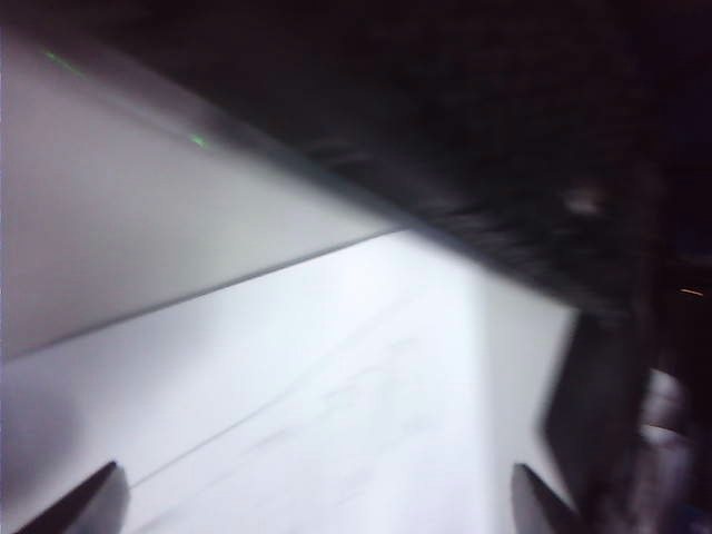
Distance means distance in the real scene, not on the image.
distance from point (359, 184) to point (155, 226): 5.9 cm
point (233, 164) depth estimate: 14.3 cm
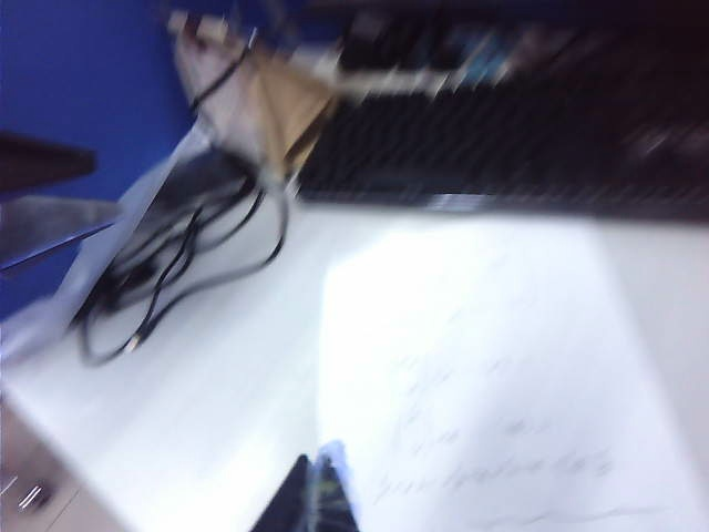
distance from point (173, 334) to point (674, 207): 41.2 cm
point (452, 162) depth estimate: 41.0 cm
